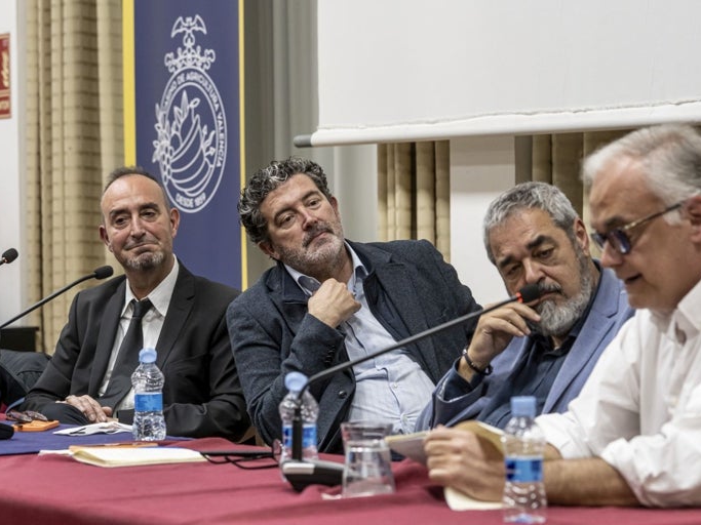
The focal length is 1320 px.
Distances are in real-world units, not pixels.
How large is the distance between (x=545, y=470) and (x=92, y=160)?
15.4 feet

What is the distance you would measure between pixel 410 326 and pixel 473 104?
103 cm

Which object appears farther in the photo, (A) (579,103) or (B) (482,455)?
(A) (579,103)

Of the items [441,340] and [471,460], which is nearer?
[471,460]

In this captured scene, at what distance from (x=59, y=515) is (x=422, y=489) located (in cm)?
60

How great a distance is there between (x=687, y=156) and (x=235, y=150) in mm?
3186

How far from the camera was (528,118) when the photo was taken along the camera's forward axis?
411cm

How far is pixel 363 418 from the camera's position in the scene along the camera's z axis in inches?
136

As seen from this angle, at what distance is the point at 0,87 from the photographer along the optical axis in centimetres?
675

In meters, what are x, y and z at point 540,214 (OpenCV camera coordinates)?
(0.43, -0.11, 2.97)

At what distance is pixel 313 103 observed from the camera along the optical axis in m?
5.85

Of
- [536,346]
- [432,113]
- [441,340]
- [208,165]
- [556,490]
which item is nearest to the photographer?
[556,490]

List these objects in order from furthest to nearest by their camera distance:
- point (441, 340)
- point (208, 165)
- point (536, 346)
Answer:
point (208, 165), point (441, 340), point (536, 346)

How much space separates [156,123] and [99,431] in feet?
7.97

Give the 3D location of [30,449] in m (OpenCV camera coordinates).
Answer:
(-0.70, 0.41, 2.88)

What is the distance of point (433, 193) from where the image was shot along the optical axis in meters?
4.73

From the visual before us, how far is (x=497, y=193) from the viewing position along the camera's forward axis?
4.40 m

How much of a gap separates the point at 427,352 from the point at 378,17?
152 centimetres

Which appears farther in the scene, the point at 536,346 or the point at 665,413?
the point at 536,346

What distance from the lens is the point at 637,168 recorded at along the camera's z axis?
2105mm

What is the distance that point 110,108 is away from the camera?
619cm

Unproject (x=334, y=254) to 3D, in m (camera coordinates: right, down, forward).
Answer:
(-0.04, -0.02, 3.60)

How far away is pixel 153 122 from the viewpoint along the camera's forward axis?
5467 millimetres
